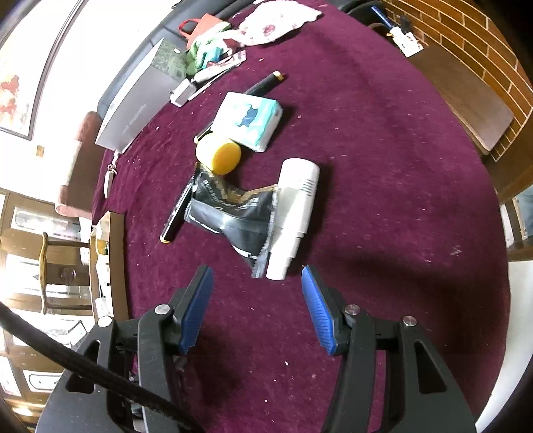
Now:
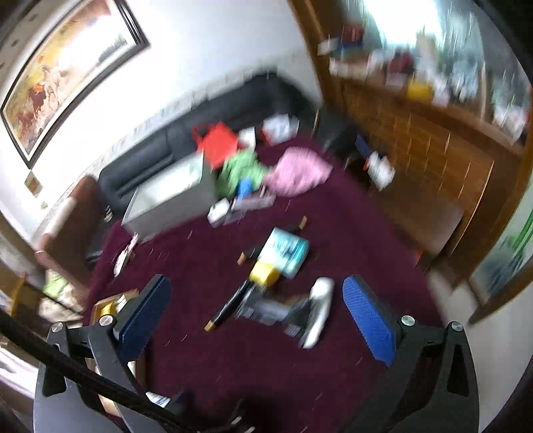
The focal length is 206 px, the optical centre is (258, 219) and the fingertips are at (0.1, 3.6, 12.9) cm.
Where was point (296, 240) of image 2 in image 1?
[257, 103]
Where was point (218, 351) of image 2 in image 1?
[173, 272]
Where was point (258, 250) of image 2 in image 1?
[210, 125]
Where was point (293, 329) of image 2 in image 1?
[241, 246]
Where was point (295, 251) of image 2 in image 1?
[255, 118]
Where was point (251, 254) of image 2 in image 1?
[205, 130]
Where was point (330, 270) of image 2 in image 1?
[316, 137]
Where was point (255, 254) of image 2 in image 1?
[207, 131]
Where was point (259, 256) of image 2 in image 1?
[209, 133]
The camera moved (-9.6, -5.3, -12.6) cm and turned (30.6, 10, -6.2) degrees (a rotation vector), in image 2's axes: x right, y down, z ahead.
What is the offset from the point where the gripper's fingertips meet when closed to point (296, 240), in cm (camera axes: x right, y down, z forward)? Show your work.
Match in image 1: (257, 103)
Lens distortion: large, but it has little effect on this depth
With the camera's turn undone = (257, 103) rotated by (-30.6, -10, 6.2) degrees = (228, 221)
Disparity in x = 228 - 296 = -68 px
Pixels from centre = 228 - 258 = -30 px
Depth = (focal length * move right - pixels from centre * move ahead) / disparity = (206 * (-9.6) - (-30) * (-12.6)) / (-68) = (-1977.6 - 378) / (-68) = -2355.6 / (-68) = 34.6 cm
Right of the camera = (x - centre x) * depth / focal length = (296 - 258) * 34.6 / 206 = 6.4 cm
Down from the camera = (y - centre y) * depth / focal length = (240 - 219) * 34.6 / 206 = 3.5 cm
Offset = (right, down, depth) - fingertips = (6.4, 3.5, 34.6) - (0.1, 3.6, 12.9) = (6.3, -0.1, 21.7) cm
Is that point where the fingertips would close? no
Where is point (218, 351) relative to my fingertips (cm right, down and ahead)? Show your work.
Match in image 1: (173, 272)
Lens distortion: large, but it has little effect on this depth
With the camera's turn undone = (173, 272) rotated by (-30.6, -10, 6.2) degrees = (66, 424)
Disparity in x = 66 - 218 = -152 px
Pixels from centre = 66 - 258 = -192 px
Depth = (focal length * move right - pixels from centre * move ahead) / disparity = (206 * (-9.6) - (-192) * (-12.6)) / (-152) = (-1977.6 - 2419.2) / (-152) = -4396.8 / (-152) = 28.9 cm
Right of the camera ~ -6.8 cm
Down from the camera ~ 22.1 cm
Offset = (right, down, depth) - fingertips = (-6.8, 22.1, 28.9) - (0.1, 3.6, 12.9) = (-6.9, 18.5, 16.0) cm
Is that point where the fingertips would close? no
